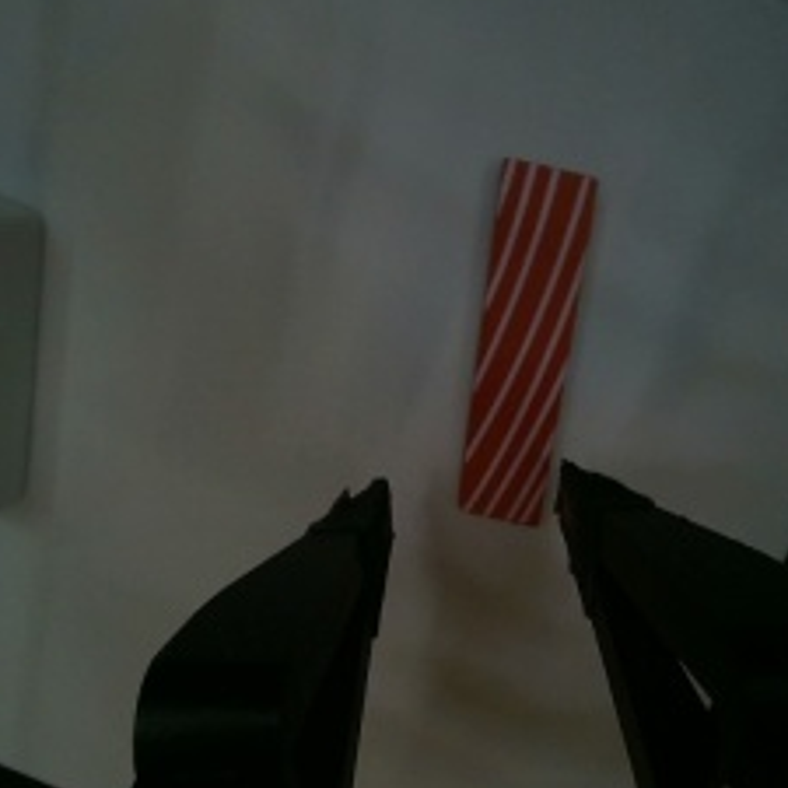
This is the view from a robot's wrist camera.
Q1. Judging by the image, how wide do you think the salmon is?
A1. 24 mm

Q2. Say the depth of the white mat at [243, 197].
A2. 154 mm

